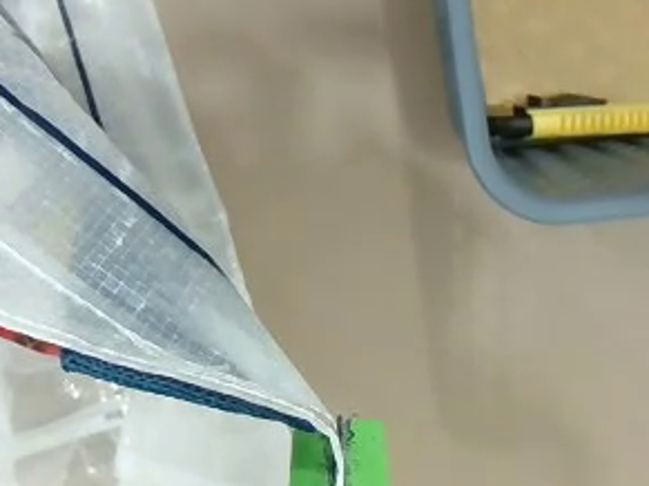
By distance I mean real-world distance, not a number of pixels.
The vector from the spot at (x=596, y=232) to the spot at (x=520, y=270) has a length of 3.8 cm.
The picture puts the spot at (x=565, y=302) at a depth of 34.2 cm.
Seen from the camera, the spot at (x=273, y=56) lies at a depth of 33.2 cm.
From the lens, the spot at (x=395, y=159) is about 33.5 cm away.
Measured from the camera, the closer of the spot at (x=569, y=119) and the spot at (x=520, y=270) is the spot at (x=569, y=119).
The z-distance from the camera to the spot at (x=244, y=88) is 33.4 cm.
